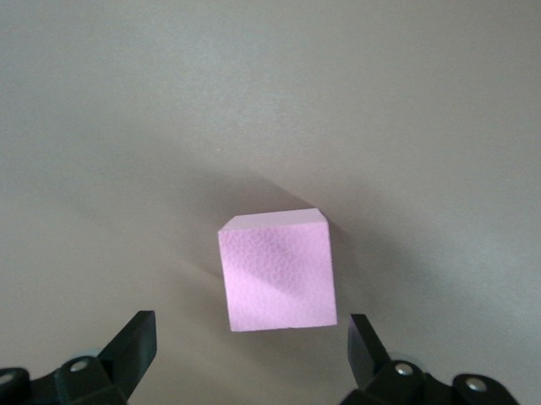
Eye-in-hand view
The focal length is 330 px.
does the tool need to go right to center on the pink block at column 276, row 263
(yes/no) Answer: Yes
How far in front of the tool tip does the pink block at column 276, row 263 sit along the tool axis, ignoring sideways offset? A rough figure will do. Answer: Around 2 cm to go.
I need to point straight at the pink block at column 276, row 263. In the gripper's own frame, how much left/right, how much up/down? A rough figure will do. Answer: It's 1 cm right and 3 cm up.
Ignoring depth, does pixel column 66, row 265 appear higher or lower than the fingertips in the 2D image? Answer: Pixel column 66, row 265 is higher in the 2D image.
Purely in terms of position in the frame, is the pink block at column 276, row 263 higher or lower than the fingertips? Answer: In the frame, the pink block at column 276, row 263 appears higher than the fingertips.
